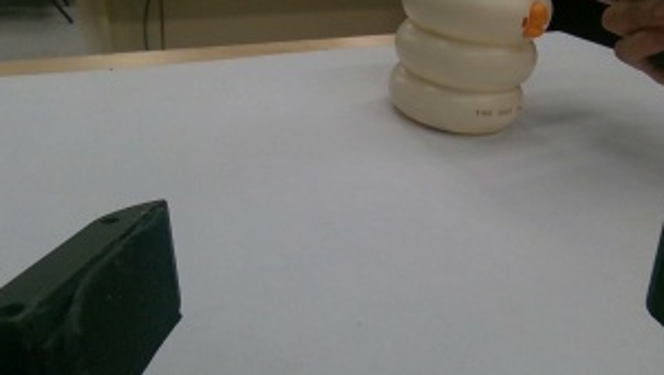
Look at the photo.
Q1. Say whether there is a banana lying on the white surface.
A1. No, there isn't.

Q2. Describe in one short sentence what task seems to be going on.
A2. The gripper seems to be approaching a cream-coloured ringed object on a white surface, perhaps to pick it up.

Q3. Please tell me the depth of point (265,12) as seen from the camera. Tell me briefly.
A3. Looking through the camera, point (265,12) is about 160.4cm away.

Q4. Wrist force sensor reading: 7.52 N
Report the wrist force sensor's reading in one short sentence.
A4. The wrist force sensor reads 7.52 N.

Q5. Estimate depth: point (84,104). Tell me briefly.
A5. In camera coordinates, point (84,104) has a depth of 33.3cm.

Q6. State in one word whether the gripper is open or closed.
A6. Open

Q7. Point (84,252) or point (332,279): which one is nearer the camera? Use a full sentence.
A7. Of point (84,252) and point (332,279), the lower depth value goes to point (84,252).

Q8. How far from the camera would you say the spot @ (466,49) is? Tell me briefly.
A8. Judging by eye, the spot @ (466,49) is 31.1cm from the camera.

